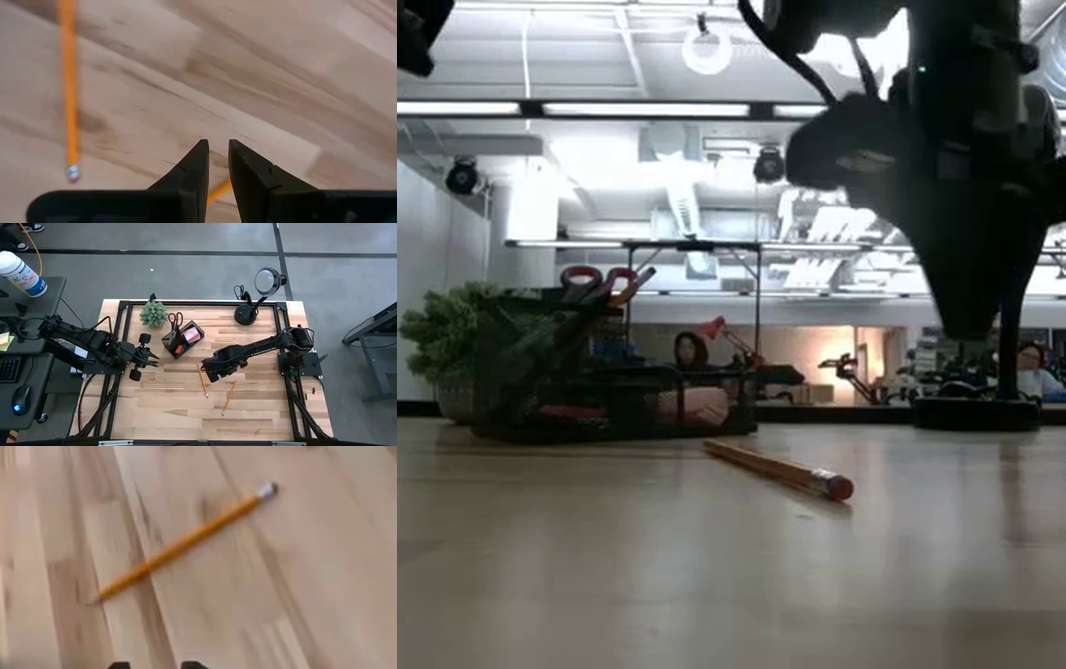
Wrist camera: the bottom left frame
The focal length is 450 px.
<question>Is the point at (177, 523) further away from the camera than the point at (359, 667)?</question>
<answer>yes</answer>
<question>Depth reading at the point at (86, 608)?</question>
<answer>37 cm</answer>
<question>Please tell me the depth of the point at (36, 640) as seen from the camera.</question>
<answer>36 cm</answer>
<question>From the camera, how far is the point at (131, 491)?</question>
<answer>43 cm</answer>
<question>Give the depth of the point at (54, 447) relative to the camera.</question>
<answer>48 cm</answer>
